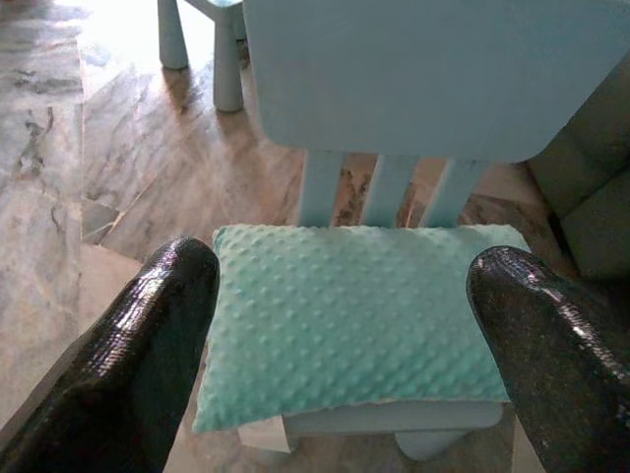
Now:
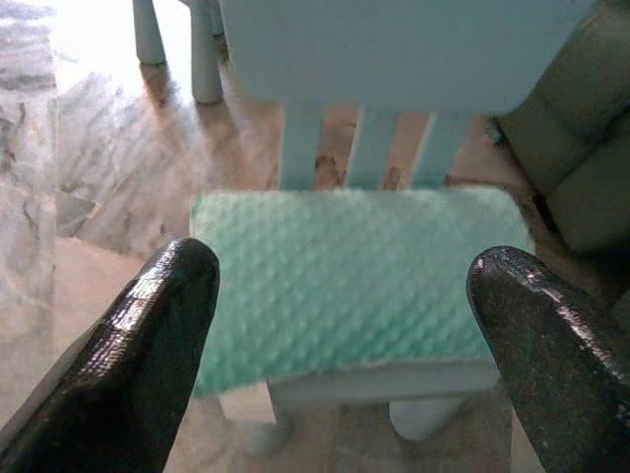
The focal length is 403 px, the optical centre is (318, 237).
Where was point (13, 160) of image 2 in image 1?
[41, 165]
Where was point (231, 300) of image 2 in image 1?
[252, 339]
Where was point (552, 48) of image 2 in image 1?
[572, 107]
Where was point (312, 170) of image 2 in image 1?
[331, 207]
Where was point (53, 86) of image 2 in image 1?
[80, 90]
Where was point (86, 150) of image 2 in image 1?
[110, 156]
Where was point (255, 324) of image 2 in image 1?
[274, 363]
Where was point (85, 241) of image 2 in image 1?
[109, 249]
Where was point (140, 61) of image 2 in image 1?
[163, 65]
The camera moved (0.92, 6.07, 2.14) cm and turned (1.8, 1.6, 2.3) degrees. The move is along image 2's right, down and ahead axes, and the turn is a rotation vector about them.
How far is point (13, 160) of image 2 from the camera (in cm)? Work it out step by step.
Same point in image 1: (41, 165)
Lens distortion: small
Corrected for the turn = (41, 165) rotated by (-1.8, -1.6, -2.3) degrees = (23, 188)
Parallax in y = 188 - 160 = 28 px
Pixels from centre = 188 - 237 = -49 px
Depth = (focal length * move down - pixels from centre * move ahead) / parallax = (403 * 6.07 - (-49) * 2.14) / 28 = (2446.21 - (-104.86)) / 28 = 2551.07 / 28 = 91.1 cm
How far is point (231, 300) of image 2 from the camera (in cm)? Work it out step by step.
Same point in image 1: (252, 339)
Lens distortion: small
Corrected for the turn = (252, 339) rotated by (-1.8, -1.6, -2.3) degrees = (244, 356)
Parallax in y = 356 - 300 = 56 px
Pixels from centre = 356 - 237 = 119 px
Depth = (focal length * move down - pixels from centre * move ahead) / parallax = (403 * 6.07 - 119 * 2.14) / 56 = (2446.21 - 254.66) / 56 = 2191.55 / 56 = 39.1 cm
